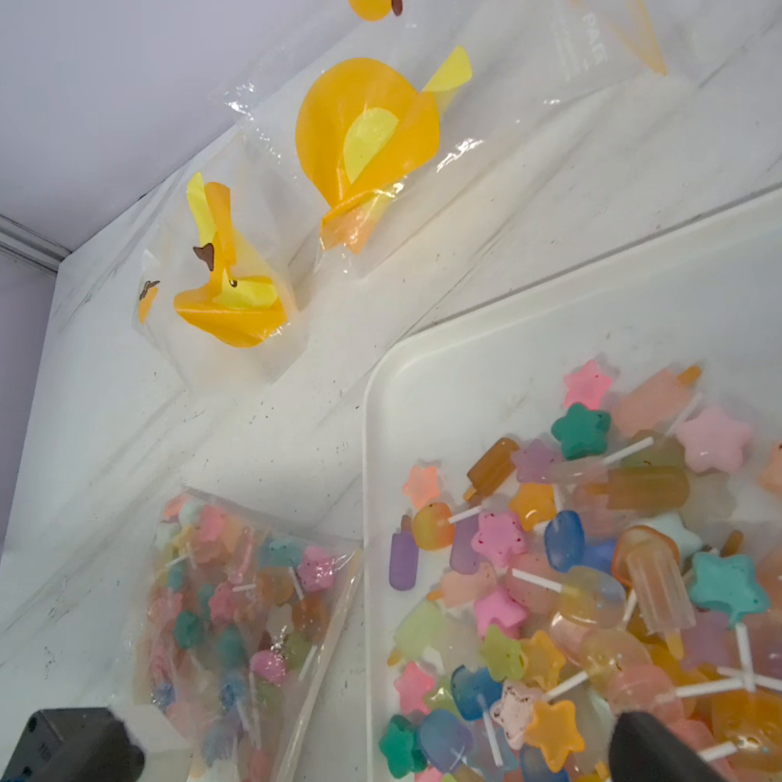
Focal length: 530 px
What distance lies between the tray located at (763, 254) and the tips of the gripper? Measure in mm. Format: JSON
Answer:
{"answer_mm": 222}
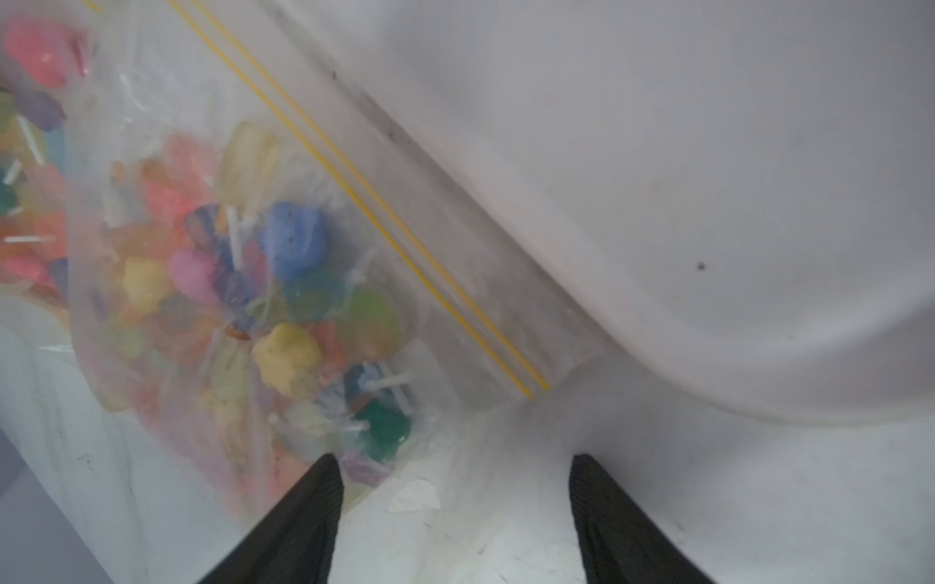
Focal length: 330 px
What distance lies between the tray located at (708, 177) and the tips of the gripper? Measure in mm. Format: JSON
Answer:
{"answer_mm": 91}
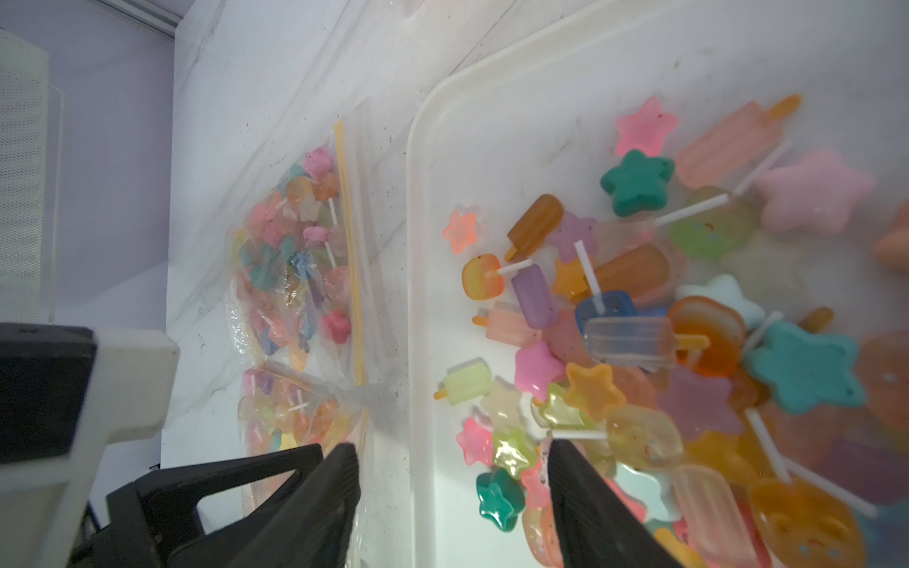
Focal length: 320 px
What distance lies between the white tray located at (416, 246) and the tips of the gripper? Measure in mm. Format: JSON
Answer:
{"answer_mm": 118}
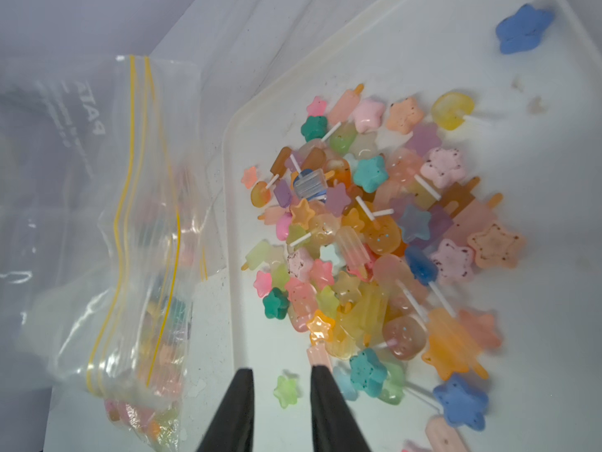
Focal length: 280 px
What distance lies between the white plastic tray located at (574, 196) and the tips of the gripper? Measure in mm. Format: JSON
Answer:
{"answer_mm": 163}
